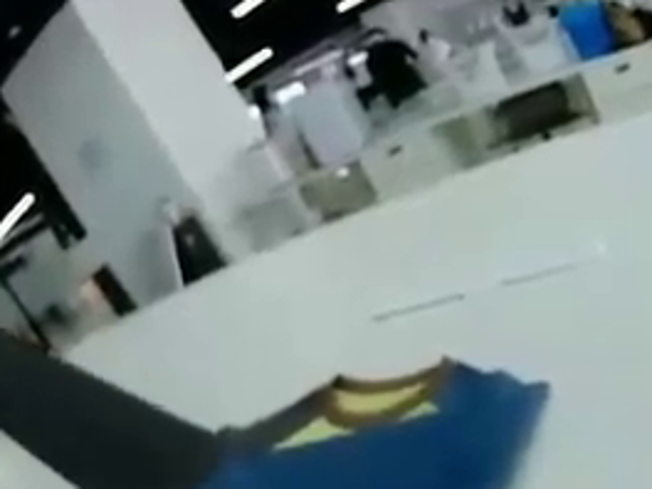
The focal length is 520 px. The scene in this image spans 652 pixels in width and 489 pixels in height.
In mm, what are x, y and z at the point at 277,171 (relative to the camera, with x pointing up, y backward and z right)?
(413, -2926, -263)

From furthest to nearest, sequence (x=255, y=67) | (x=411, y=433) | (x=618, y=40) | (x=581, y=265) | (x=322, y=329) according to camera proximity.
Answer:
(x=255, y=67) > (x=618, y=40) > (x=322, y=329) > (x=581, y=265) > (x=411, y=433)

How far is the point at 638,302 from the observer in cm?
40.2

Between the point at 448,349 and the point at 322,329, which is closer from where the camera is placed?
the point at 448,349

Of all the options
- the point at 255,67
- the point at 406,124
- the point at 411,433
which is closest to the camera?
the point at 411,433

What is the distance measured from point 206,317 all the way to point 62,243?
3.120 m

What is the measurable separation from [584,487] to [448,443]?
119 mm

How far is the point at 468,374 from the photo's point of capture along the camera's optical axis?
42.7 cm

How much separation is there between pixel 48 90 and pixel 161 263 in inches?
58.28

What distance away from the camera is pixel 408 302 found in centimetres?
65.0

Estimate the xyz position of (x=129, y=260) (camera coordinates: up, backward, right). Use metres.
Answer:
(-0.074, -3.469, -1.350)

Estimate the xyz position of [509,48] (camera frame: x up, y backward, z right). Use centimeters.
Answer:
(96.9, -227.8, 86.1)

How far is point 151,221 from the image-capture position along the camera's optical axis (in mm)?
3252

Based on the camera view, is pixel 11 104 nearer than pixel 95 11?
No

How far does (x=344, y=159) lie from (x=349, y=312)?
2101 millimetres

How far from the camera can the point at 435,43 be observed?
264.90 inches

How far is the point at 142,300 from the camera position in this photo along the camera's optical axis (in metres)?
3.581

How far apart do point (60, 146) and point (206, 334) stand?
2.936 meters

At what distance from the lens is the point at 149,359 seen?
41.65 inches

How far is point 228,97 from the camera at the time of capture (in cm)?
365.4

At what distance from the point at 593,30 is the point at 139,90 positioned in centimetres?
250.5

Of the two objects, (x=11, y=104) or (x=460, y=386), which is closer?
(x=460, y=386)

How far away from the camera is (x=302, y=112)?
2736mm
